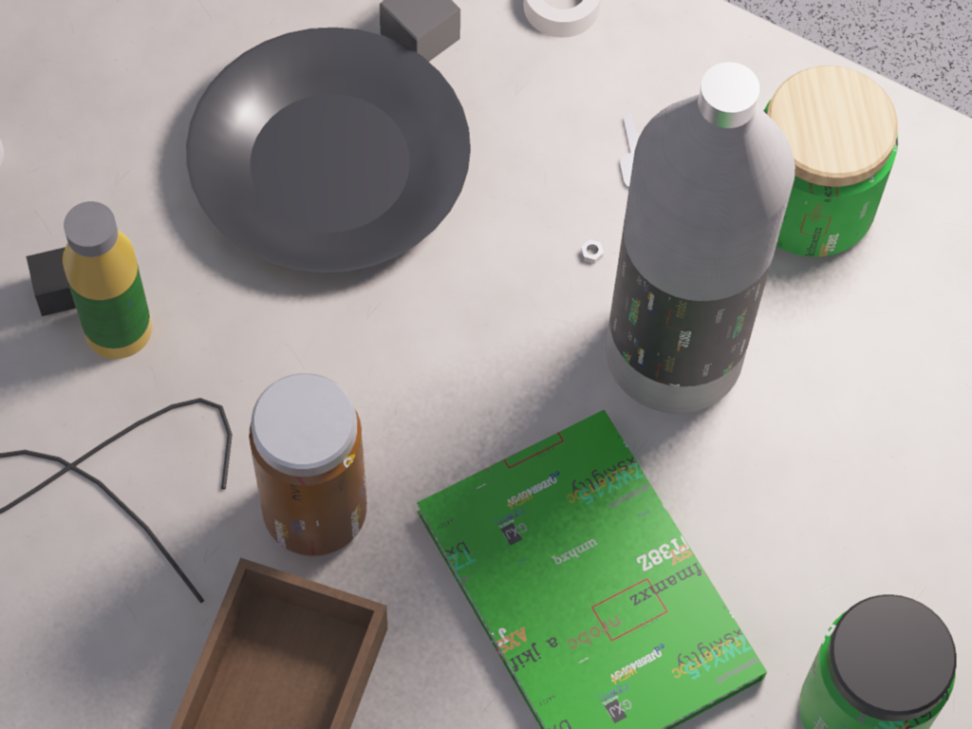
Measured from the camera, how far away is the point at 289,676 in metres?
1.387

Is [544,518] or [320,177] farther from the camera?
[320,177]

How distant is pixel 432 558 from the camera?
1424 millimetres

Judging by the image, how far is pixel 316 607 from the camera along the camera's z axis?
139.7cm

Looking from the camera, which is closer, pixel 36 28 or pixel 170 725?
pixel 170 725

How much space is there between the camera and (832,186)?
1439mm

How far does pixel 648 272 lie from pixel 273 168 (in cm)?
32.0

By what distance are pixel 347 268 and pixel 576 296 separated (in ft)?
0.484

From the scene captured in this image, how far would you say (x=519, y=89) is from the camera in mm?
1568

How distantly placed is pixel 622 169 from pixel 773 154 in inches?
11.68

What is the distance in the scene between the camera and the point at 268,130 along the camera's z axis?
1546 millimetres

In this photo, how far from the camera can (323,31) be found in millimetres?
1557

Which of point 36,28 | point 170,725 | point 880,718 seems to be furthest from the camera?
point 36,28

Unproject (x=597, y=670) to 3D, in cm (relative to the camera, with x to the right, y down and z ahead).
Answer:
(6.6, 18.0, 137.9)

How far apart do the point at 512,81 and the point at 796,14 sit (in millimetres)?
902

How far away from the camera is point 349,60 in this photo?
155.9cm

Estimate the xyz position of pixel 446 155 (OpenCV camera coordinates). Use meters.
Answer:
(-0.026, -0.136, 1.527)
